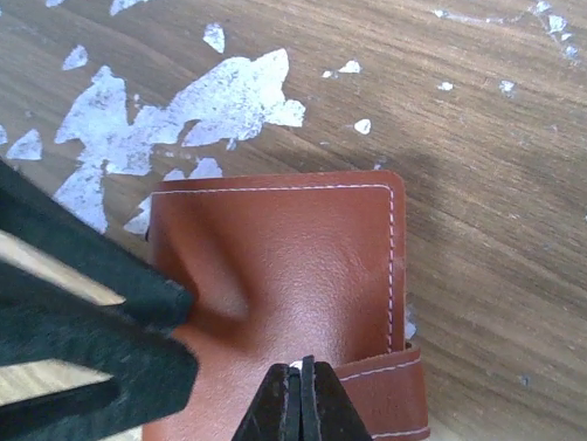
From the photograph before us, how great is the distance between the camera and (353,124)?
0.133 meters

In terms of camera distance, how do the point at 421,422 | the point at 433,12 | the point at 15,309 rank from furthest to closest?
1. the point at 433,12
2. the point at 421,422
3. the point at 15,309

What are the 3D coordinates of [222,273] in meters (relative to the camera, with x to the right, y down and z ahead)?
(-0.019, 0.014, 0.124)

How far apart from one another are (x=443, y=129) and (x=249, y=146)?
5.8 centimetres

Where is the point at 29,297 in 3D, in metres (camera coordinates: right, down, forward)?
(-0.045, 0.013, 0.077)

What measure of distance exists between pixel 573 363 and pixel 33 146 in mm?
189

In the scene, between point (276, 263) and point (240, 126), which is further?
point (240, 126)

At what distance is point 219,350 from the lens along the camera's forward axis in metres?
0.123

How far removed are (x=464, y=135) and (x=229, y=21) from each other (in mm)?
82

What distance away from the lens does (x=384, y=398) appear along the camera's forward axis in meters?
0.104

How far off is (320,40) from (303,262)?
0.068 m

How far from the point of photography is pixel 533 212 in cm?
11.5

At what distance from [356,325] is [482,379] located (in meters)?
0.038

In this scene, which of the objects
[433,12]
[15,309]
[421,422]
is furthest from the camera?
[433,12]

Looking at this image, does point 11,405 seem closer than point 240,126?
Yes

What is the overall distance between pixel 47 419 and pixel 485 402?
0.102m

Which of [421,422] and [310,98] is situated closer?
[421,422]

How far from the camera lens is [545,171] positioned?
115 mm

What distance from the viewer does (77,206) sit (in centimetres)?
16.3

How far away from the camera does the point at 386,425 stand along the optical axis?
103 mm

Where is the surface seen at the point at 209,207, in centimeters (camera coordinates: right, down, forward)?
(-2.3, -0.3, 12.5)

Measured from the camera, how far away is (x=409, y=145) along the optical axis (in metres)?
0.127

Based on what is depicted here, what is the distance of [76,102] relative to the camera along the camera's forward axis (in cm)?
16.7
